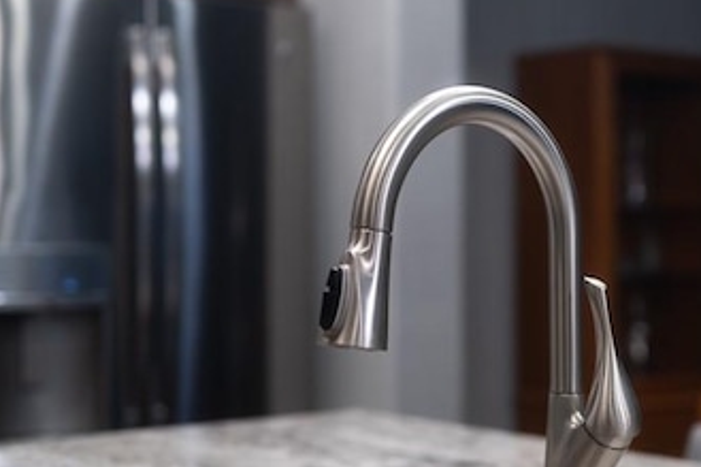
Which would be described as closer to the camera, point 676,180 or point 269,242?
point 269,242

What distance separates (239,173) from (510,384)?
124 cm

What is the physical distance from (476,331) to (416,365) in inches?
27.2

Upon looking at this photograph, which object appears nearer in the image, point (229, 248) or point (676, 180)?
point (229, 248)

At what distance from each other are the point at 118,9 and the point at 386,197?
7.89 feet

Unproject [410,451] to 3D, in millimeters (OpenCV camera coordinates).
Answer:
(85, 312, 2108)

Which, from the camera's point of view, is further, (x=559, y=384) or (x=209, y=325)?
(x=209, y=325)

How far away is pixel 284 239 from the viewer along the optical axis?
3.71 m

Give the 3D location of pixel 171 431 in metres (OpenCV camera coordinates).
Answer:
(-0.28, 0.31, 2.34)

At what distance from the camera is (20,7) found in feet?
10.9

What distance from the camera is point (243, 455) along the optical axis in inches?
82.4

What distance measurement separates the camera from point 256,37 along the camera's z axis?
366 cm

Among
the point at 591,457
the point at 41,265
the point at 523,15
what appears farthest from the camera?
the point at 523,15

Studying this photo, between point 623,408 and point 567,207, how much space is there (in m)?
0.18

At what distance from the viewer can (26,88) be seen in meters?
3.34

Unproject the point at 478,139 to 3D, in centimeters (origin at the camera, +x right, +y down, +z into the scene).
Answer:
(38, -28, 437)

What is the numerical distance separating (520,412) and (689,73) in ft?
3.84

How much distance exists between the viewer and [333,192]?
3838 millimetres

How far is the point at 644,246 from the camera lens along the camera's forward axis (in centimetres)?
470

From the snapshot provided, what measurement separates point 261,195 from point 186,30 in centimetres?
44

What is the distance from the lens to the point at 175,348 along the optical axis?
3513 mm

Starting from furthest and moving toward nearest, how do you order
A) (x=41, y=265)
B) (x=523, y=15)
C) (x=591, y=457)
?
1. (x=523, y=15)
2. (x=41, y=265)
3. (x=591, y=457)

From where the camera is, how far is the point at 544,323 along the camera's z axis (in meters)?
4.34
